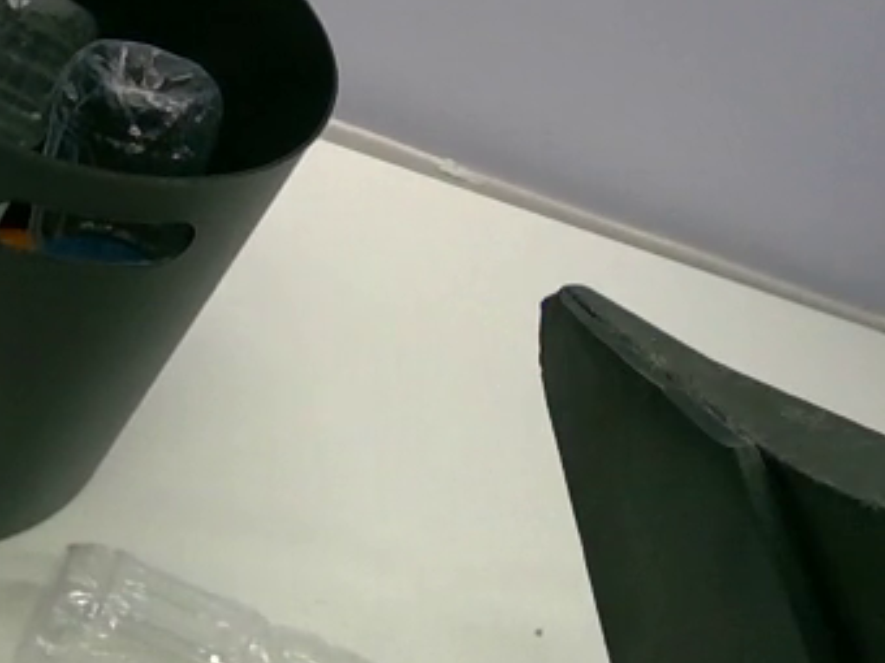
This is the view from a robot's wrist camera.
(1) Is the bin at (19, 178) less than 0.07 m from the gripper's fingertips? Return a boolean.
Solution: false
